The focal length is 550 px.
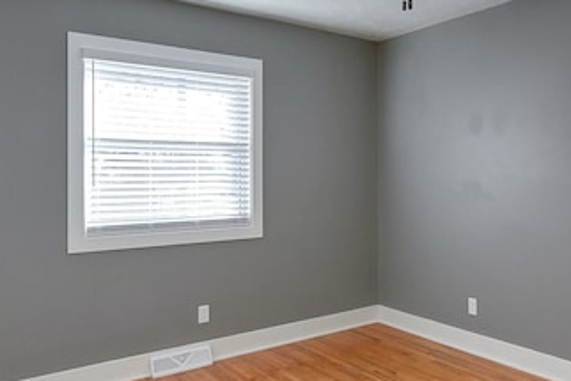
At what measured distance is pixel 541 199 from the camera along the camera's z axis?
343cm

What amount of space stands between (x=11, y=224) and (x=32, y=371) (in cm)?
89

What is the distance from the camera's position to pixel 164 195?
404cm

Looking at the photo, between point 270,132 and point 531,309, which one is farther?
point 270,132

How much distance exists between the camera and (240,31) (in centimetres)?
425

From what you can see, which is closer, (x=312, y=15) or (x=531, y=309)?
(x=531, y=309)

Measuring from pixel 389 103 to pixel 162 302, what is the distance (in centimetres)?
246

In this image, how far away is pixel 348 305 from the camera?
4.84 meters

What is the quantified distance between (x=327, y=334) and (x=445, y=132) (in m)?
1.95

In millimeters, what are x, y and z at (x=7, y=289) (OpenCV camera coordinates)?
(-1575, 570, 3579)

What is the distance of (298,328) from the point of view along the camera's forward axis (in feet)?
15.0

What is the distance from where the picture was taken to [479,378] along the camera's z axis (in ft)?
11.5

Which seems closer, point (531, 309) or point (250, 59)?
point (531, 309)

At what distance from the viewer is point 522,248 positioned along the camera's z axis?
141 inches

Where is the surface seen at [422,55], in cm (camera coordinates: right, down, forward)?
(115, -113, 441)

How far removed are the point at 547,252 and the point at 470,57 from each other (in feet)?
5.13

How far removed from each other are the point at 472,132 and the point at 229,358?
246cm

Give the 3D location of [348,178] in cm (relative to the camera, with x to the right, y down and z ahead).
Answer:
(57, -11, 483)

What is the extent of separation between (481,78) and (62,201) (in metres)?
2.93

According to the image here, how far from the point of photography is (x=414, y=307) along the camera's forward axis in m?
4.60

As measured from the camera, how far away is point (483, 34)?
3.83 m
